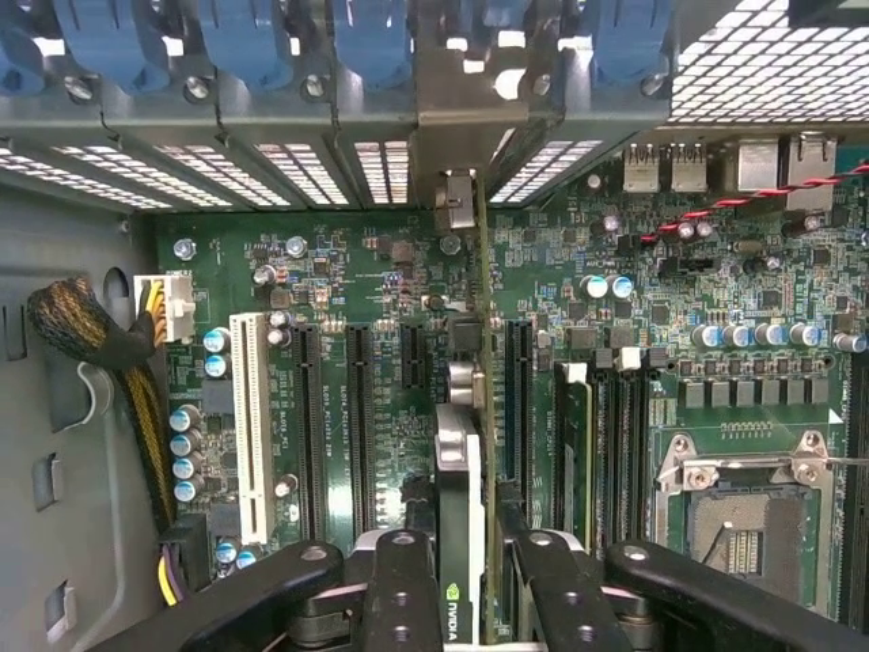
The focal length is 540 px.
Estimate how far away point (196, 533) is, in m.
0.200
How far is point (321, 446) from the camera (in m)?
0.209
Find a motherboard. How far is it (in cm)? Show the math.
Location: (668, 386)
Edge pixels: (167, 351), (849, 397)
Size in pixels = √((849 − 167)² + (397 − 351)²) = 684 px
Physical size ≈ 27.6 cm
Depth = focal length × physical size / size in pixels = 540 × 27.6 / 684 = 21.8 cm
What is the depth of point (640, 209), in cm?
20.9
